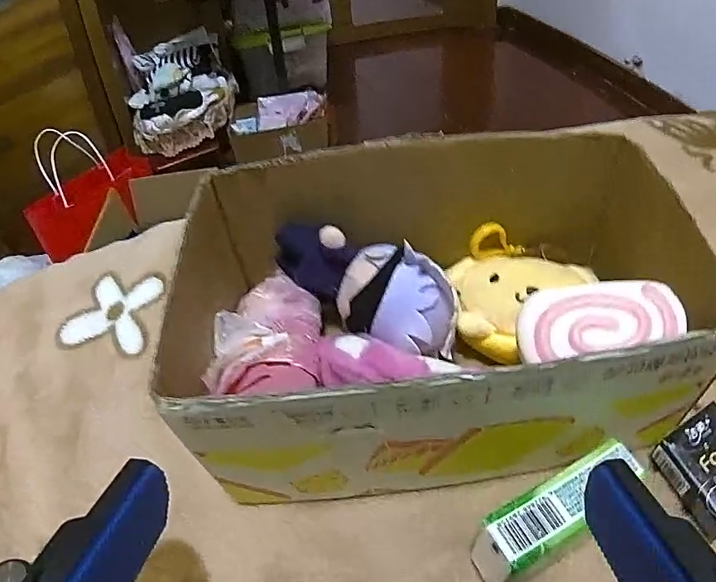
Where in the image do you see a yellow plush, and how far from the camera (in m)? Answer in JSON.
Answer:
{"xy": [500, 283], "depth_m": 0.278}

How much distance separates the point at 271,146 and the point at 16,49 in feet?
2.413

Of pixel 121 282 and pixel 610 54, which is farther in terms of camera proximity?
pixel 610 54

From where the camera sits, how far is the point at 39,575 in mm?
62

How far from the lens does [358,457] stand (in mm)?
206

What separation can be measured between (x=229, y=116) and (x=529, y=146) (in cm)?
108.1

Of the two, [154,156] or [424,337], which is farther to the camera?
[154,156]

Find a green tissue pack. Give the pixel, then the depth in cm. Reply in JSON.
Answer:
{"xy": [550, 514], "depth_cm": 18.0}

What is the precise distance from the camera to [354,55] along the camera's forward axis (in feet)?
5.934

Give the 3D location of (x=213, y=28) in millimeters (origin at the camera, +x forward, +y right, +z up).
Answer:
(1301, -422, 762)

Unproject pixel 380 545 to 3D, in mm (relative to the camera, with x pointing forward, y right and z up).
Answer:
(228, 10, -124)

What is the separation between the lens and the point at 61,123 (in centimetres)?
113.4

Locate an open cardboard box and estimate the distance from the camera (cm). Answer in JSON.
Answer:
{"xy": [442, 431], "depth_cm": 19.3}

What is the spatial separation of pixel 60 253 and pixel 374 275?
720 millimetres

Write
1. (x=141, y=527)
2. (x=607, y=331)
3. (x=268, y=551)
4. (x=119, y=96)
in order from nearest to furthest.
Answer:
(x=141, y=527) → (x=607, y=331) → (x=268, y=551) → (x=119, y=96)

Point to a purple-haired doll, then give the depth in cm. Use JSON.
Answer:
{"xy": [384, 292], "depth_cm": 25.7}

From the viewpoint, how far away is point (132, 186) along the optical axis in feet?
2.623

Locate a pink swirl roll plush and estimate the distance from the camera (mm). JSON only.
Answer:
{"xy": [598, 317], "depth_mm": 206}

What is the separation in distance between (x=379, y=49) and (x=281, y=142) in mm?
920

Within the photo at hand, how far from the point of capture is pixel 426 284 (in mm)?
255

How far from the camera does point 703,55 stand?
43.86 inches

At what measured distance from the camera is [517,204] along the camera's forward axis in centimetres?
29.0

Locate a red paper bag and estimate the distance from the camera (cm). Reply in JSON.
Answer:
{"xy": [79, 209], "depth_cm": 73.8}
